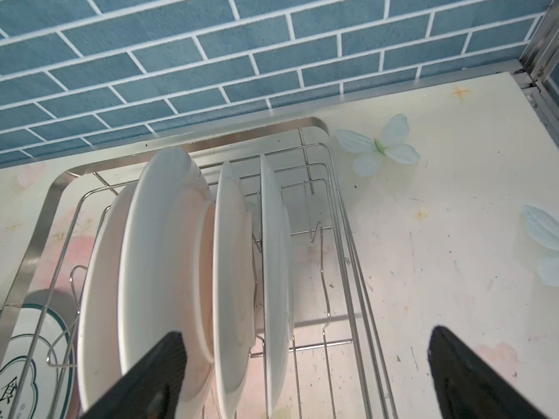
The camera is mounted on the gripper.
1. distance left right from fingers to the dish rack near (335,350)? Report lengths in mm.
Right: 35 millimetres
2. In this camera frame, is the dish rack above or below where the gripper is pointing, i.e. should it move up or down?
Down
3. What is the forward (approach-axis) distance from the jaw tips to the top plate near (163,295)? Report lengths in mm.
49 millimetres
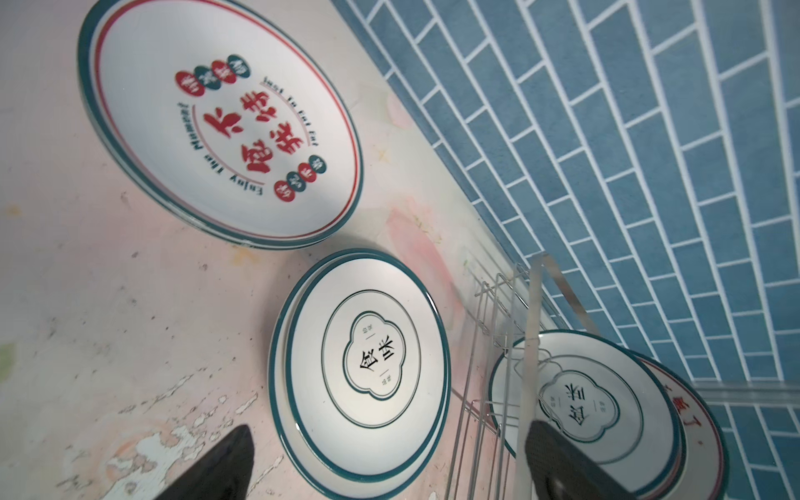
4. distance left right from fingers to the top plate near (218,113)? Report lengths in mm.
Left: 133 millimetres
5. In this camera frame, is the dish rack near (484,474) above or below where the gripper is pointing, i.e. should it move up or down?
Down
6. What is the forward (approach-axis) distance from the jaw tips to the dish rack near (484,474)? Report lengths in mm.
146 millimetres
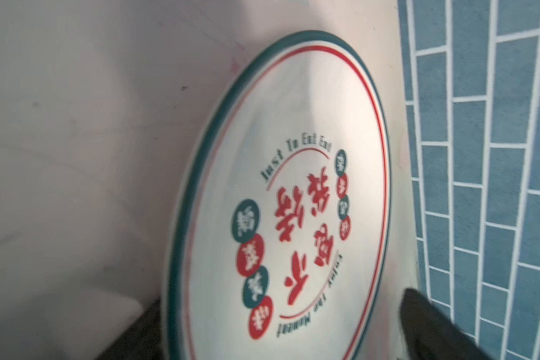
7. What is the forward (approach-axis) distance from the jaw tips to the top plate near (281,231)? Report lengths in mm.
47 millimetres
